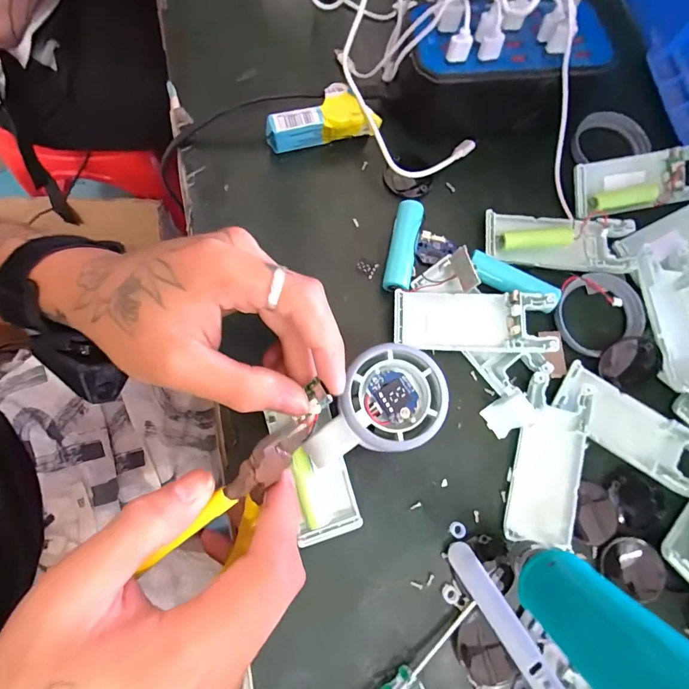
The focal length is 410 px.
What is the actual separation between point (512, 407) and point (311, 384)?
140mm

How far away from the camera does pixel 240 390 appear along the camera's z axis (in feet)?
0.645

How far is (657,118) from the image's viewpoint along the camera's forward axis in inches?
14.04

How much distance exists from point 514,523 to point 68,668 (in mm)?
229

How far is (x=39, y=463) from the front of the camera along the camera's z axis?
0.391 metres

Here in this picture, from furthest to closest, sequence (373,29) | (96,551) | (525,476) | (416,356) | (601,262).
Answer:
1. (373,29)
2. (601,262)
3. (525,476)
4. (416,356)
5. (96,551)

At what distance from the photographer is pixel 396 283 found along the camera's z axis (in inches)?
10.97

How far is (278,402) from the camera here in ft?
0.659

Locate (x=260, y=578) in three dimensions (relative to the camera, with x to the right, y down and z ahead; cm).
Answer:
(-3.4, 9.4, 16.6)

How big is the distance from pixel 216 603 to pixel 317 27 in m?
0.432

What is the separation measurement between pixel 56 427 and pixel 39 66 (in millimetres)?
461

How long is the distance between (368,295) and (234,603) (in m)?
0.201

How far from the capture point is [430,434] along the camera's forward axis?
22.0cm

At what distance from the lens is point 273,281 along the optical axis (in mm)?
183

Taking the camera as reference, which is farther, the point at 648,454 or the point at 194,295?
the point at 648,454

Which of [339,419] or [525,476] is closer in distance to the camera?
[339,419]

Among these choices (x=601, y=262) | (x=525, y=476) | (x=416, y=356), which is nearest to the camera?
(x=416, y=356)

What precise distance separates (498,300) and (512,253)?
4.9 cm

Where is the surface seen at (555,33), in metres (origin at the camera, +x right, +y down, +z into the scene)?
(0.140, -0.206, 0.273)

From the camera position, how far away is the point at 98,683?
14.4 cm

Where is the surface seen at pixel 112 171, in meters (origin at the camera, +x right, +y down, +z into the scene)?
(-0.406, -0.302, 0.721)

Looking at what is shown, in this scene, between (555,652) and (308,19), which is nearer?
(555,652)

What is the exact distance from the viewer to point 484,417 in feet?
0.904
